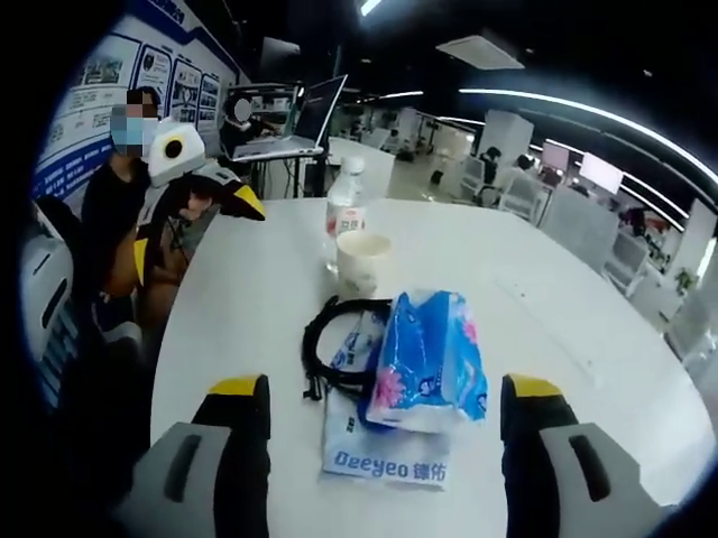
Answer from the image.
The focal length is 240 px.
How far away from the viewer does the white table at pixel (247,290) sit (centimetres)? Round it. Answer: 31 centimetres.
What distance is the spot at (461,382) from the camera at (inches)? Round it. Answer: 6 inches.
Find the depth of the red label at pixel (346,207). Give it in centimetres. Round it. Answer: 32 centimetres.
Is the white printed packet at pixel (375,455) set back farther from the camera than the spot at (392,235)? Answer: No.
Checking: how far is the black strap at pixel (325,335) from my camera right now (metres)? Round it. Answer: 0.27 metres.
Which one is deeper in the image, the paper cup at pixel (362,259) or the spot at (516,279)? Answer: The spot at (516,279).
